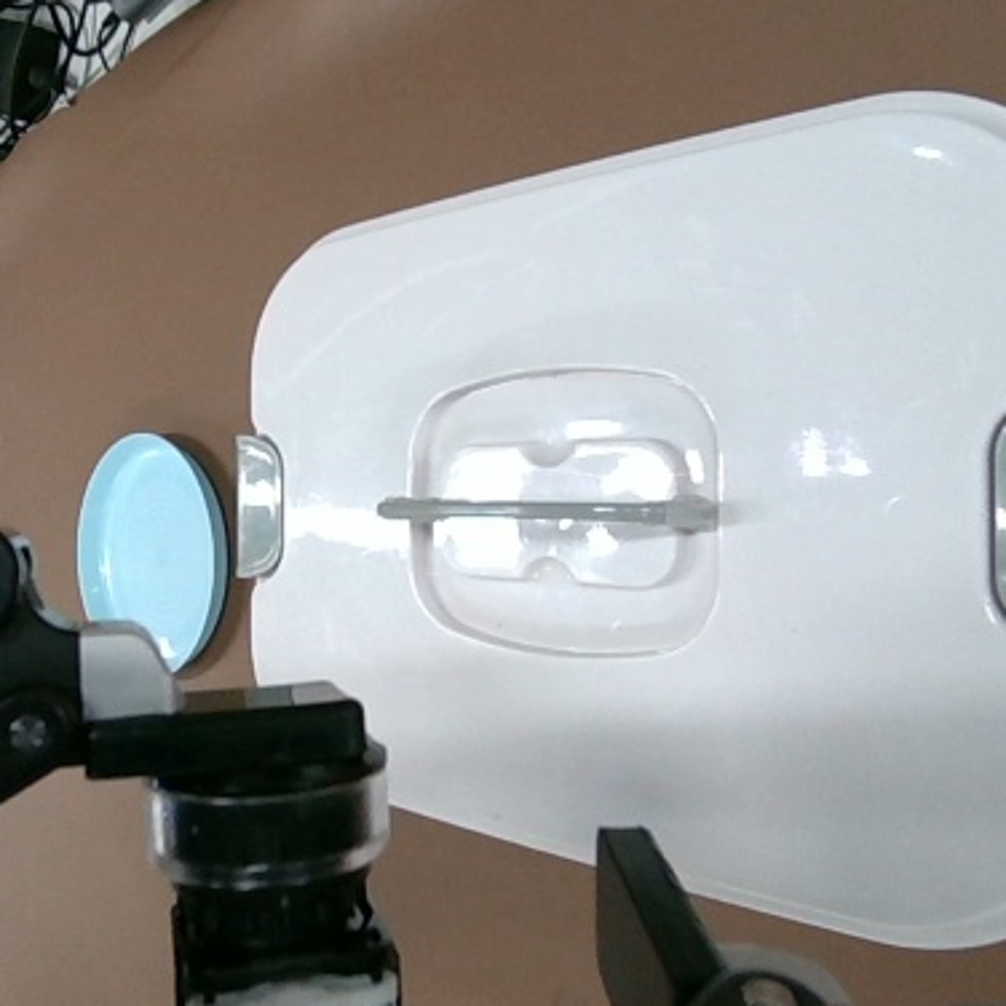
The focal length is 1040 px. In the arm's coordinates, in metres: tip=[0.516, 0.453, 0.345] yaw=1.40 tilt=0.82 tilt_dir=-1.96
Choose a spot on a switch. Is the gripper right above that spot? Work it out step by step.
Switch: at (279, 921)
Where the gripper would land: (291, 846)
Offset right in the picture ≈ 0.004 m
Offset up in the picture ≈ -0.010 m
Picture right, in the arm's axes = (cos(yaw), sin(yaw)) = (cos(1.40), sin(1.40)) = (0.170, 0.985)
Picture up, in the arm's axes = (-sin(yaw), cos(yaw)) = (-0.985, 0.170)
Move = offset right × picture right + offset up × picture up = 0.004 × (0.170, 0.985) + (-0.010) × (-0.985, 0.170) = (0.011, 0.002) m
Target = tip + move = (0.516, 0.453) + (0.011, 0.002) = (0.527, 0.455) m
Length of the move = √(0.011² + 0.002²) = 0.011 m
Lined up (within 0.02 m)? 0.011 < 0.02, so yes
